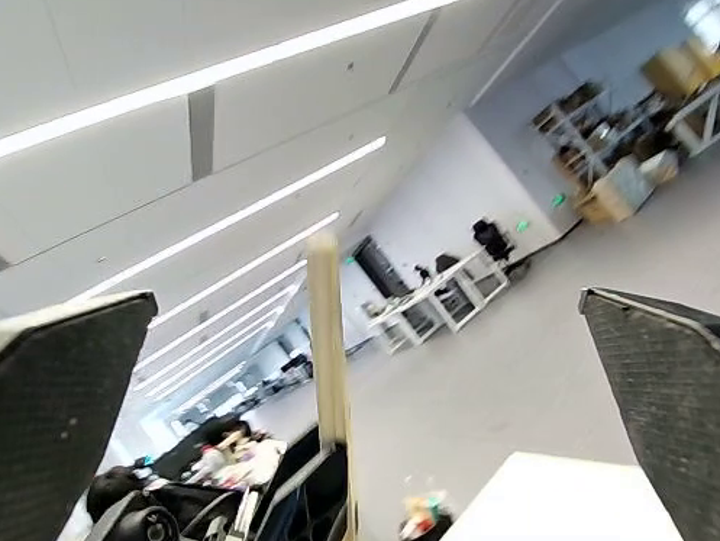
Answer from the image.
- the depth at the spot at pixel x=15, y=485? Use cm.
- 6.0 cm.
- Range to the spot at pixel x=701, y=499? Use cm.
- 6.6 cm.
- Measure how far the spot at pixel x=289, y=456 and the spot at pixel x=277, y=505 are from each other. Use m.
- 0.025 m.
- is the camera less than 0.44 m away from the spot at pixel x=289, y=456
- Yep.
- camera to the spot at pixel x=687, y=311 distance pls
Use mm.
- 71 mm.
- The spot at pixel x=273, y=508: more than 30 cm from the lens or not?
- Nope.
